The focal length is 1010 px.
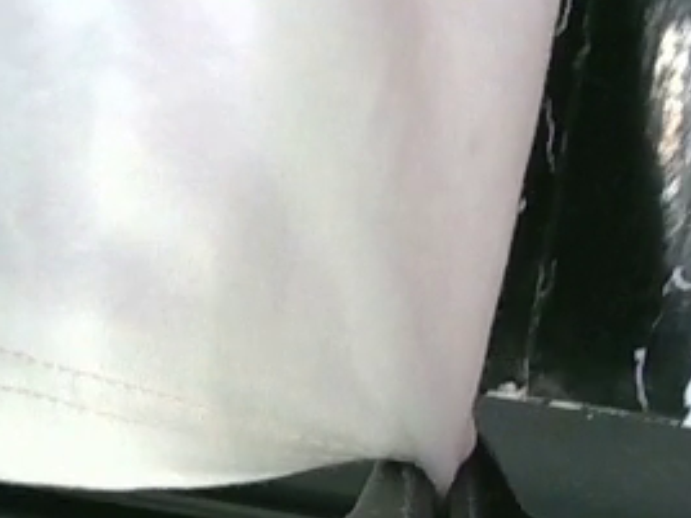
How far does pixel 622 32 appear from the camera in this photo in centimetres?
17.3

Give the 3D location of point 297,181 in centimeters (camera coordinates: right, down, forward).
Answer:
(-0.7, -1.2, 16.5)

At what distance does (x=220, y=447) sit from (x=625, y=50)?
0.098 m

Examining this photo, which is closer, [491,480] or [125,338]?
[491,480]

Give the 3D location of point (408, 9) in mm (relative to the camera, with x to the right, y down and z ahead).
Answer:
(10, -39, 159)

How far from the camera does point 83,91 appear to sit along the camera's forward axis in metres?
0.175

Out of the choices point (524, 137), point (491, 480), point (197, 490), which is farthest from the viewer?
point (197, 490)

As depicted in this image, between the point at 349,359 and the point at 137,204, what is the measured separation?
4.4 cm

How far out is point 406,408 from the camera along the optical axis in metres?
0.153

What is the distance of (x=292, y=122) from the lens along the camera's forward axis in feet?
0.539

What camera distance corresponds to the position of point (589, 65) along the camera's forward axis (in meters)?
0.175

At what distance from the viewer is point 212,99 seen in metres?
0.168

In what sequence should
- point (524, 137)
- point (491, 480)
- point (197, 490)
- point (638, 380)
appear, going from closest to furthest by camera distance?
point (491, 480) → point (524, 137) → point (638, 380) → point (197, 490)

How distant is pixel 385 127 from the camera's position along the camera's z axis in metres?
0.161

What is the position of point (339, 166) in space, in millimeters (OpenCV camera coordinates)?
(-1, -15, 163)

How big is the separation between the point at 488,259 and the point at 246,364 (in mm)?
45

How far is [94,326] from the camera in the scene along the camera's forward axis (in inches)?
7.02

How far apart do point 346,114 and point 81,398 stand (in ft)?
0.224

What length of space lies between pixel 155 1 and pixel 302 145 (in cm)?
3.3

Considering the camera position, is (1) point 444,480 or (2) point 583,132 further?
(2) point 583,132

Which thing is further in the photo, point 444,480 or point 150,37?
point 150,37

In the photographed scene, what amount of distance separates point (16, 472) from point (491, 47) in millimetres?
111

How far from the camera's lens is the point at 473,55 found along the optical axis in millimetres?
159
